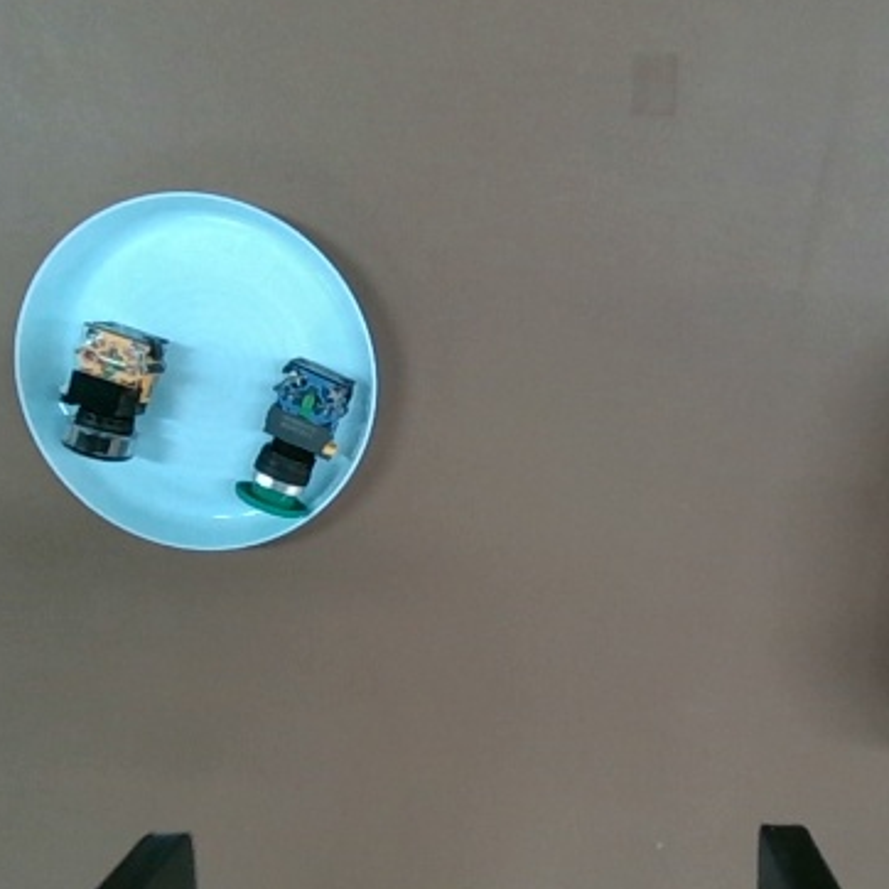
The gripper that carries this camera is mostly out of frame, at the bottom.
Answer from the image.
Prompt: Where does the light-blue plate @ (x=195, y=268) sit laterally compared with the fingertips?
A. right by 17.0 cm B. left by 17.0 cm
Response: B.

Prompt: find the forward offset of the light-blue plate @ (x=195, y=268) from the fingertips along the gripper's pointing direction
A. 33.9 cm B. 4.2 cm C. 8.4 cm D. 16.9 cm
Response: A.

